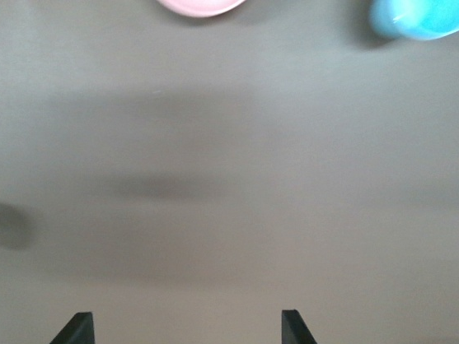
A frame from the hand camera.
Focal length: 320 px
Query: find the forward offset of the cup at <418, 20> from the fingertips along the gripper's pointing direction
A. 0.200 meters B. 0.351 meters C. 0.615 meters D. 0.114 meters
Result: A.
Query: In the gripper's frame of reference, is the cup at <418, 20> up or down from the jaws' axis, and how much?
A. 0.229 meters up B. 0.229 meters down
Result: A.
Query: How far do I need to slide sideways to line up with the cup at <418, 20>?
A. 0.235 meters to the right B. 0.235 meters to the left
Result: A.
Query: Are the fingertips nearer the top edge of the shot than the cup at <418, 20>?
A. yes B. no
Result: B.
